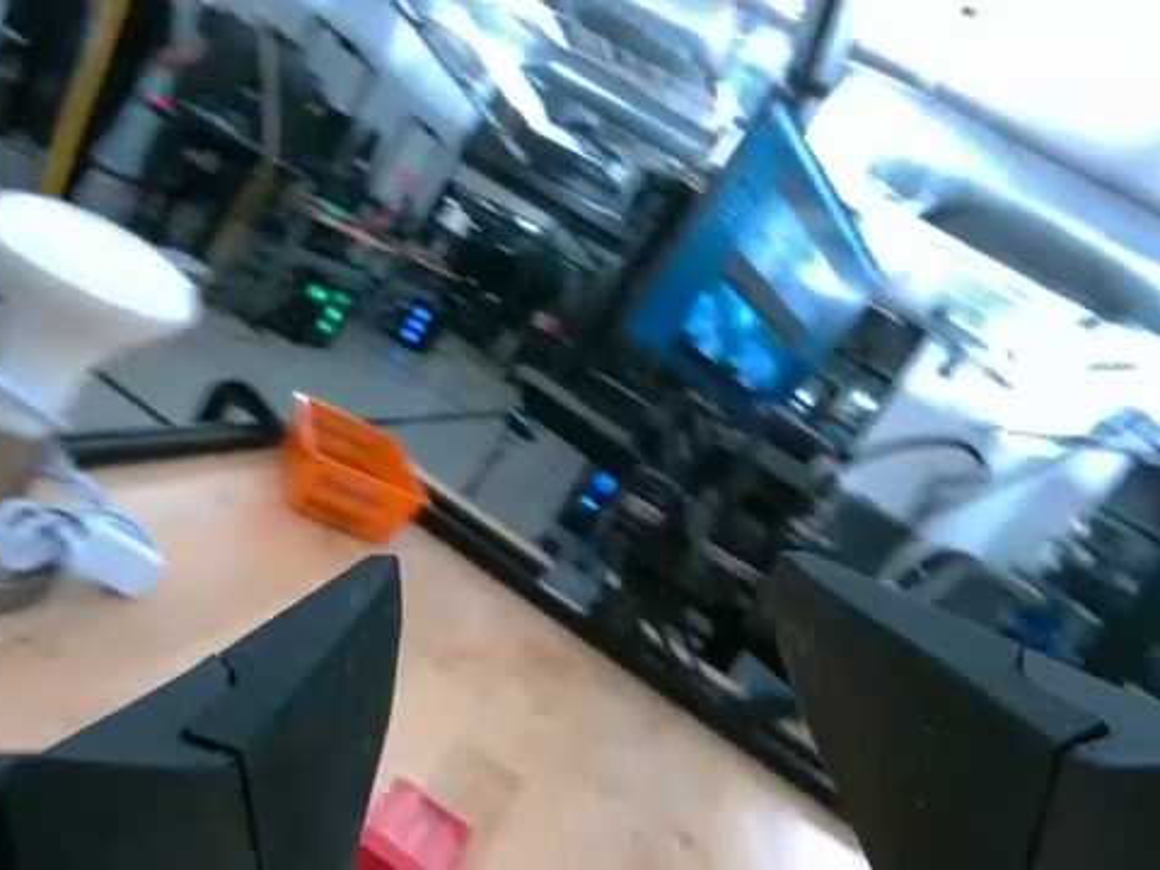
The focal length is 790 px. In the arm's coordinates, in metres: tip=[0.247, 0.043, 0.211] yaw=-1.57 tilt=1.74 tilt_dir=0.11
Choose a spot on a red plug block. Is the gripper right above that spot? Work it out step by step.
Red plug block: at (416, 837)
Spot straight below the gripper: below the image
Offset right in the image: about 0.051 m
Offset up in the image: about 0.203 m
Image right, in the arm's axes = (cos(yaw), sin(yaw)) = (cos(-1.57), sin(-1.57)) = (0.001, -1.000)
Image up, in the arm's axes = (-sin(yaw), cos(yaw)) = (1.000, 0.001)
Move = offset right * image right + offset up * image up = 0.051 * (0.001, -1.000) + 0.203 * (1.000, 0.001) = (0.203, -0.051) m
New position = tip + move = (0.247, 0.043) + (0.203, -0.051) = (0.450, -0.008) m
Distance to move = sqrt(0.203^2 + (-0.051)^2) = 0.209 m
Lined up (within 0.02 m)? 0.209 >= 0.02, so no
